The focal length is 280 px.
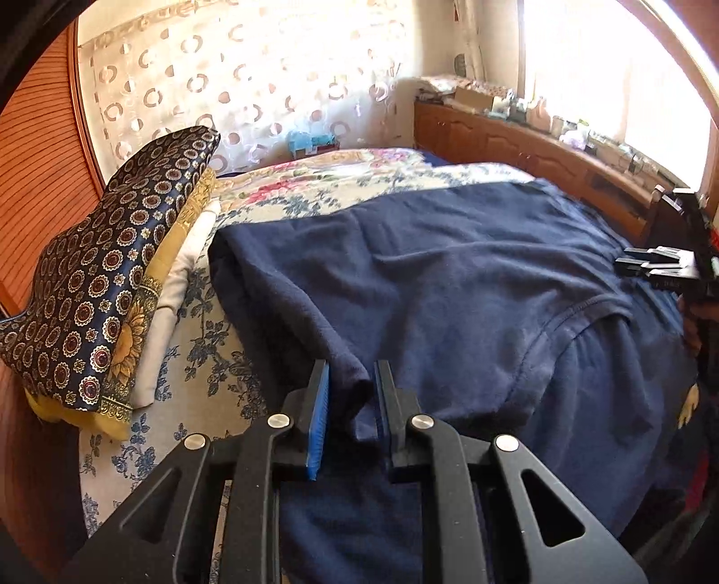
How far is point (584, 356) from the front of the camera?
0.464 feet

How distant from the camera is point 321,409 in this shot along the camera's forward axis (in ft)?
0.280

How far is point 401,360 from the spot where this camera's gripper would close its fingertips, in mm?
30

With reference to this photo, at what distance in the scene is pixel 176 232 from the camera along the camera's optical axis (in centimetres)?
18.9

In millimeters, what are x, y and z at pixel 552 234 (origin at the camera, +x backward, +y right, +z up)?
(-234, 212, 73)

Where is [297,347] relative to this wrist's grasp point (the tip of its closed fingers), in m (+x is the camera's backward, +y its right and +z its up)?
(-0.011, -0.029, 0.012)

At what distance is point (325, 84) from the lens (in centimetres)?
145.1

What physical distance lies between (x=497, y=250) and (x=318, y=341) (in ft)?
0.538

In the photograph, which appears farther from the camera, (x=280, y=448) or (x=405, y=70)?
(x=405, y=70)

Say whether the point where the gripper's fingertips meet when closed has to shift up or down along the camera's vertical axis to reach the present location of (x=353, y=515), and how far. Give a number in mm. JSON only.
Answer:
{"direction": "down", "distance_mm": 61}

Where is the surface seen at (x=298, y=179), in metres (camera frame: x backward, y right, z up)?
(-1.046, -0.228, 0.507)

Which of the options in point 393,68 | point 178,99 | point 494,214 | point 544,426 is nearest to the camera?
point 544,426

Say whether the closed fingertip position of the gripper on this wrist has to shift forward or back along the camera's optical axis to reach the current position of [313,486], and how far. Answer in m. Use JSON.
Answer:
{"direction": "back", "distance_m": 0.023}

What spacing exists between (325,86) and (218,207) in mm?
1793

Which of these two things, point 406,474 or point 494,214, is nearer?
point 406,474

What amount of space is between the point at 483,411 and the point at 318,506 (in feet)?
0.297

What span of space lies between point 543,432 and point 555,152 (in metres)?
1.427

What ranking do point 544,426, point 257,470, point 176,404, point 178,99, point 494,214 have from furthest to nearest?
1. point 178,99
2. point 494,214
3. point 176,404
4. point 544,426
5. point 257,470

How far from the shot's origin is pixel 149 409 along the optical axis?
136mm

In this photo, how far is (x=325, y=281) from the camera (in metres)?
0.191

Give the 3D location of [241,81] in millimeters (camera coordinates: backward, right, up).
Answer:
(-1245, -720, 1414)

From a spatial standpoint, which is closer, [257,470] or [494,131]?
[257,470]

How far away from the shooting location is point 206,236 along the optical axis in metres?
0.255

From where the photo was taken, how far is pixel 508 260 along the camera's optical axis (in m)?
0.195

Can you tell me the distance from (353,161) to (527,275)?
1.176 metres

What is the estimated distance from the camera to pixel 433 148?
176.9 cm

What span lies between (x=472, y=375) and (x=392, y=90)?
216.3 centimetres
